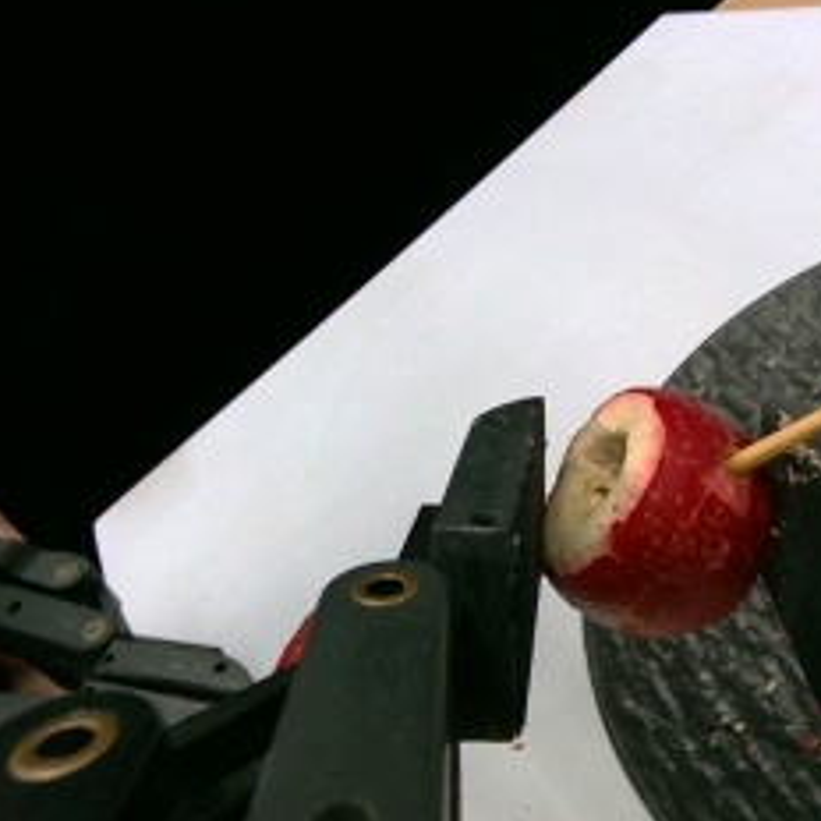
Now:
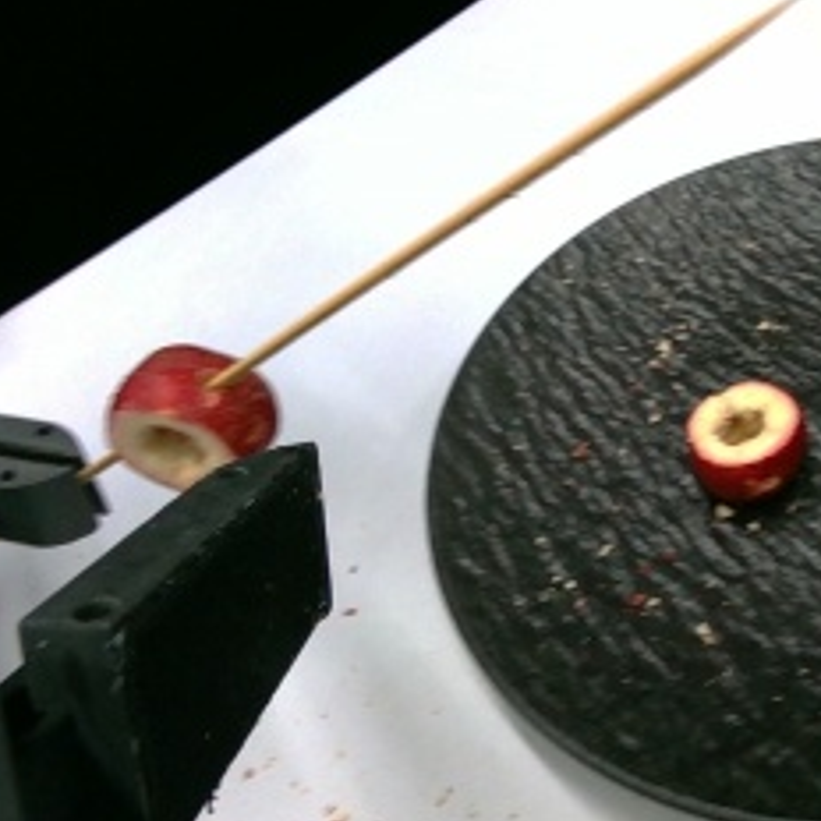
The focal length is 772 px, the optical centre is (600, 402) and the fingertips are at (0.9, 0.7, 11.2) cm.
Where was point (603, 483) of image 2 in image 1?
[759, 608]
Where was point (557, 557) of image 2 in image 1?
[721, 694]
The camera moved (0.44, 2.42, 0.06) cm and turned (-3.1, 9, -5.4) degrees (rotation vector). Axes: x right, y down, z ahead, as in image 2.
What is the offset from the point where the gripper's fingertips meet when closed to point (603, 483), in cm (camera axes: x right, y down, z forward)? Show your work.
Match in image 1: (759, 608)
Lens distortion: small
Corrected for the turn = (759, 608) rotated by (3.1, -9, 5.4) degrees = (617, 569)
Shift in y = 569 - 483 = 86 px
Pixels from centre = 569 - 402 = 167 px
Depth = (focal length · move down - pixels from centre · move ahead) / shift = (772 · 2.42 - 167 · 0.06) / 86 = (1868.24 - 10.02) / 86 = 1858.22 / 86 = 21.6 cm
Right of the camera = (x - centre x) · depth / focal length = (603 - 600) · 21.6 / 772 = 0.1 cm
Down from the camera = (y - centre y) · depth / focal length = (483 - 402) · 21.6 / 772 = 2.3 cm
Offset = (right, down, depth) - fingertips = (0.1, 2.3, 21.6) - (0.9, 0.7, 11.2) = (-0.8, 1.6, 10.4) cm
Is that point where the fingertips would close? no
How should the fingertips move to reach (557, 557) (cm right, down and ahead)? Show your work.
Match in image 1: (721, 694)
Lens distortion: small
Corrected for the turn = (721, 694) rotated by (3.1, -9, 5.4) degrees = (573, 649)
Shift in y = 649 - 557 = 92 px
Pixels from centre = 649 - 402 = 247 px
Depth = (focal length · move down - pixels from centre · move ahead) / shift = (772 · 2.42 - 247 · 0.06) / 92 = (1868.24 - 14.82) / 92 = 1853.42 / 92 = 20.1 cm
Right of the camera = (x - centre x) · depth / focal length = (557 - 600) · 20.1 / 772 = -1.1 cm
Down from the camera = (y - centre y) · depth / focal length = (557 - 402) · 20.1 / 772 = 4.0 cm
Offset = (right, down, depth) - fingertips = (-1.1, 4.0, 20.1) - (0.9, 0.7, 11.2) = (-2.0, 3.3, 8.9) cm
Is that point where the fingertips would close? no
